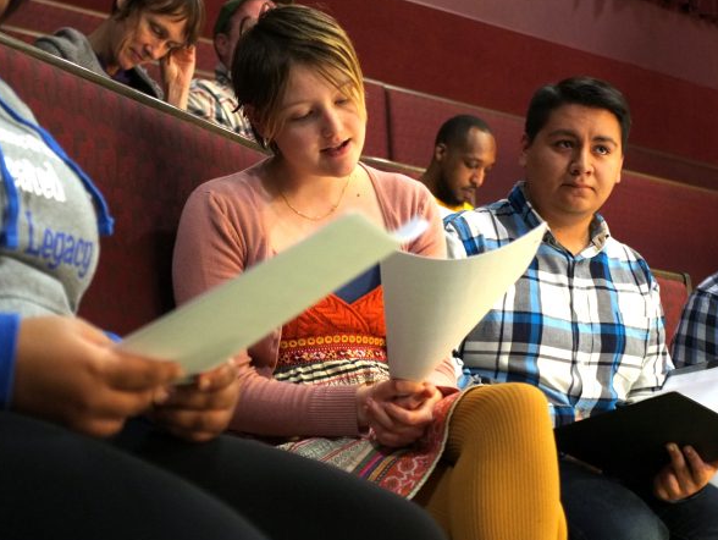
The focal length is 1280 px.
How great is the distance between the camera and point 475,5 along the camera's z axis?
4.27 metres

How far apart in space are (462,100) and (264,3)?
179cm

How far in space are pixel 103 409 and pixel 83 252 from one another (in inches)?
7.1

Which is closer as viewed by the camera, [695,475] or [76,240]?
[76,240]

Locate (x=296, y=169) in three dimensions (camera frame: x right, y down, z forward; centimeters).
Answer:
(-6, -10, 129)

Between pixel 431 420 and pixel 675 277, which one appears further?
pixel 675 277

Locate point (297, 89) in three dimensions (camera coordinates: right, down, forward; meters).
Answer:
(-0.06, -0.18, 1.26)

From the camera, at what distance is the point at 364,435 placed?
1.12m

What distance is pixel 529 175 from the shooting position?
66.2 inches

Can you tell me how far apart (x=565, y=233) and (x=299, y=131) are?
497 millimetres

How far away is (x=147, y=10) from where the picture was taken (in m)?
1.93

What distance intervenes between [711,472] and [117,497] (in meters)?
0.99

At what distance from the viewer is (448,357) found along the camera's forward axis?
129cm

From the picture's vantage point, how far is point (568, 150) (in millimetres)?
1641

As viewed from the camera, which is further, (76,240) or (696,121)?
(696,121)

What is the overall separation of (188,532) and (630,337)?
1106 mm

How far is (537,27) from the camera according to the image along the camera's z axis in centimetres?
440

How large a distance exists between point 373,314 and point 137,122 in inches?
11.3

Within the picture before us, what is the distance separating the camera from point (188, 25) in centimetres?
198

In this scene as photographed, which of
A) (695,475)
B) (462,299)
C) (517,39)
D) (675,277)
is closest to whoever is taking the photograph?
(462,299)

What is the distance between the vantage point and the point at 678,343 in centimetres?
192

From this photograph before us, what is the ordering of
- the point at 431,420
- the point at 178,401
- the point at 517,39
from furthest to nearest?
the point at 517,39 → the point at 431,420 → the point at 178,401

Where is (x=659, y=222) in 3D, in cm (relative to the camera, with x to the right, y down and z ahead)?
(79, -12, 338)
